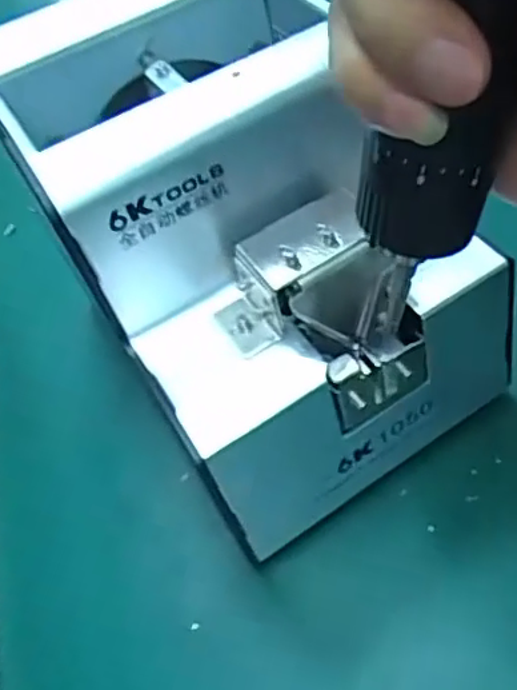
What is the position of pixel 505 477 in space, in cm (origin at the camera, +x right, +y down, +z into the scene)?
(9.7, 5.2, 29.1)

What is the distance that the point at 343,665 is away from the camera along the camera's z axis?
0.27m

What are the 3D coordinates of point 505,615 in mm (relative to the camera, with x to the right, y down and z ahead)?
(89, 96, 269)

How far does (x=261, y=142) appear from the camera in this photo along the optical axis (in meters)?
0.23

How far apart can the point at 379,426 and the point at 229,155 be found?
0.11m

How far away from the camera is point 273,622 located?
0.909 ft

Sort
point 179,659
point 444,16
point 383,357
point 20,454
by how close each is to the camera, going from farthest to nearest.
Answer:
1. point 20,454
2. point 179,659
3. point 383,357
4. point 444,16

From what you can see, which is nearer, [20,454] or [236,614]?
[236,614]

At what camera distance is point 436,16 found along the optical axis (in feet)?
0.45

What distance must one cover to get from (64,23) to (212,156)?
0.350 ft

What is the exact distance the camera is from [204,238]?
10.44 inches

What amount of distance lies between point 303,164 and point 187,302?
6.5 centimetres

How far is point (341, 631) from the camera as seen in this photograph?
0.27 metres

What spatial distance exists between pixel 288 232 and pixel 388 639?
14.5 cm

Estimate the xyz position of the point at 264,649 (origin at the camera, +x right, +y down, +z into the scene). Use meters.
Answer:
(0.003, 0.105, 0.273)

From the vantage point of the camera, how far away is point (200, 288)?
0.27m

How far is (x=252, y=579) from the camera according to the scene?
0.29 meters

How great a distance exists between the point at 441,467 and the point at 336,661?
80 millimetres

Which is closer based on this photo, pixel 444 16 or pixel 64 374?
pixel 444 16

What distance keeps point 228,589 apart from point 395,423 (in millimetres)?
86

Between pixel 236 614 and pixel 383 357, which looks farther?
pixel 236 614

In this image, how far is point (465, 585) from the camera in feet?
0.90

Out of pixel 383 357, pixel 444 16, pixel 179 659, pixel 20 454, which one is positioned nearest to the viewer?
pixel 444 16
